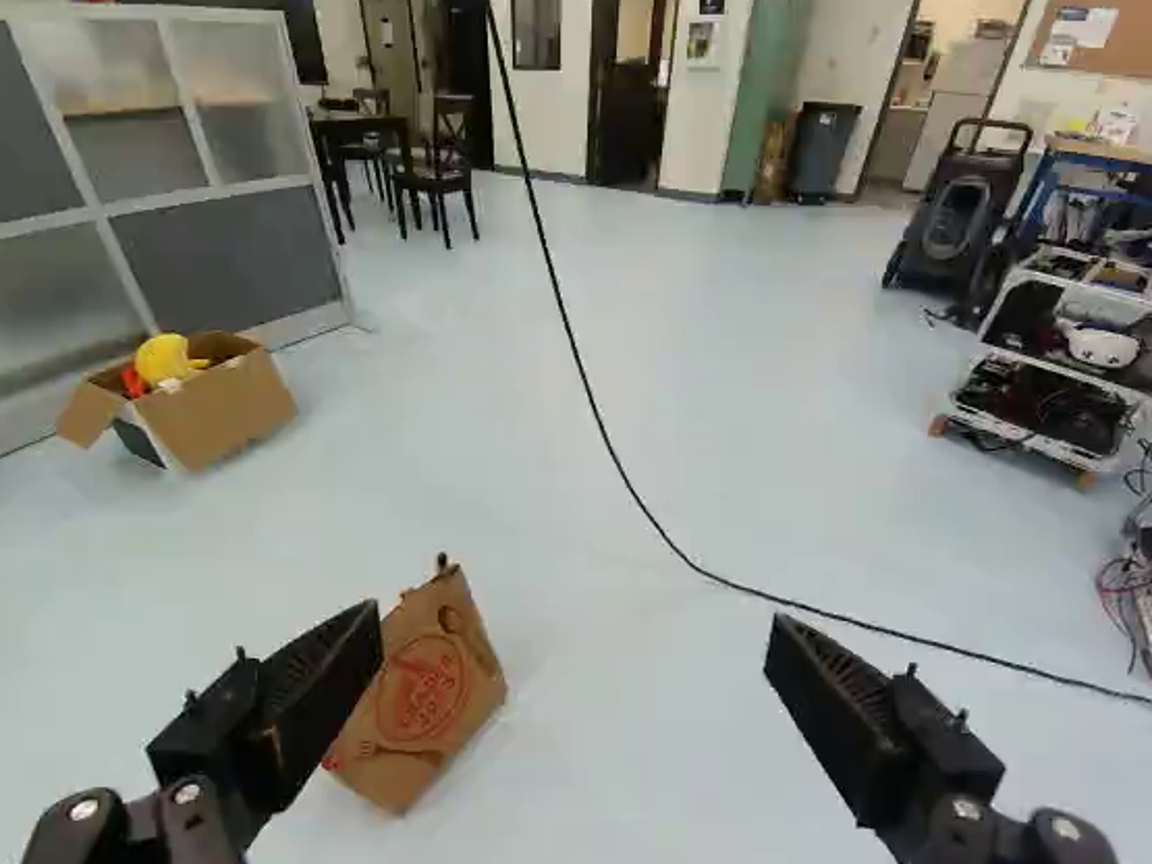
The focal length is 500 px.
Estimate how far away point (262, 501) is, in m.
1.65
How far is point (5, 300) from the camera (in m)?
1.70
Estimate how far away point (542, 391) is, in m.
2.28
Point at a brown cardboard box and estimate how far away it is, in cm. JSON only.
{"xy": [436, 690], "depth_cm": 96.3}
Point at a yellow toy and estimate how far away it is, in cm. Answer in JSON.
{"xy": [165, 362], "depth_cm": 157.9}
